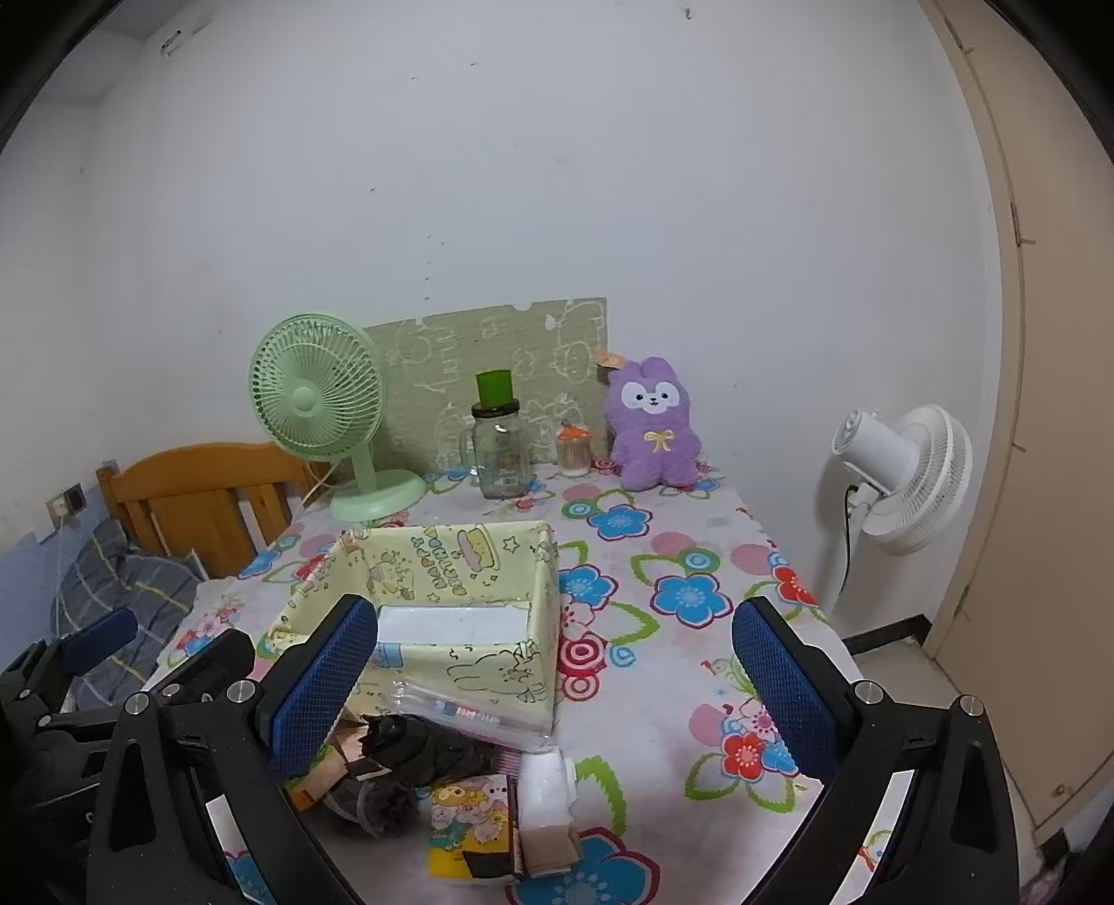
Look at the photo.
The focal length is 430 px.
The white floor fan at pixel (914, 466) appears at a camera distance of 542 millimeters.
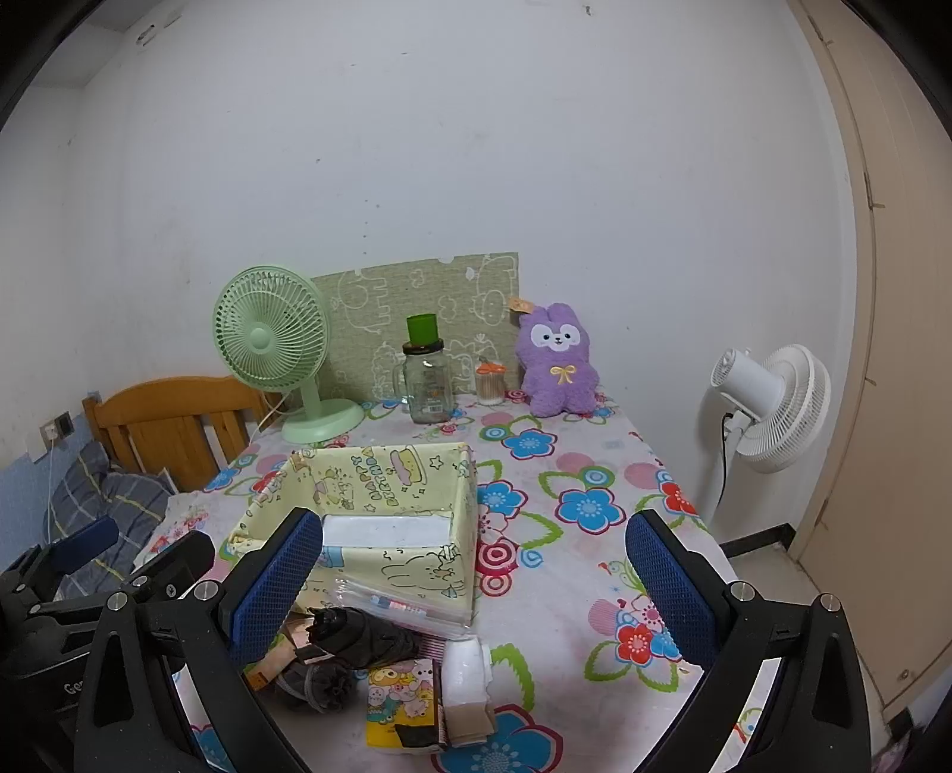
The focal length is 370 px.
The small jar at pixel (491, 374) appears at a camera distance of 654 millimeters.
